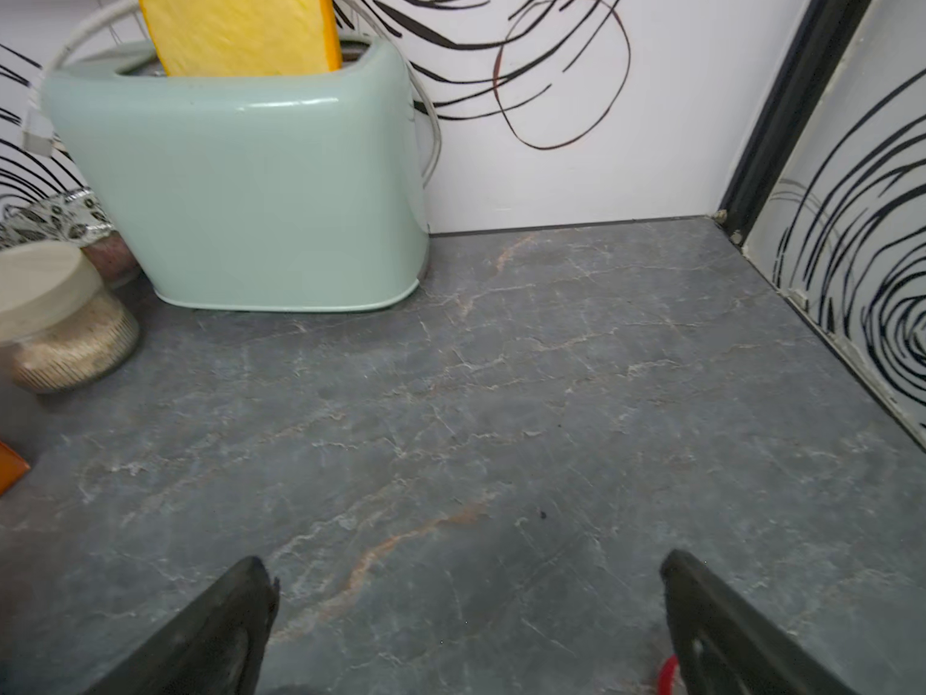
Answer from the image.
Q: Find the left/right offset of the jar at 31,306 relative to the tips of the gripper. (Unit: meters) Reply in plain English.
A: To line the gripper up with the jar at 31,306, it needs to move 0.270 m left.
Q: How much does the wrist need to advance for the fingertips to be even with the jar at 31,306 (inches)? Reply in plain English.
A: For the fingertips to be even with the jar at 31,306, the arm must advance 6.6 in.
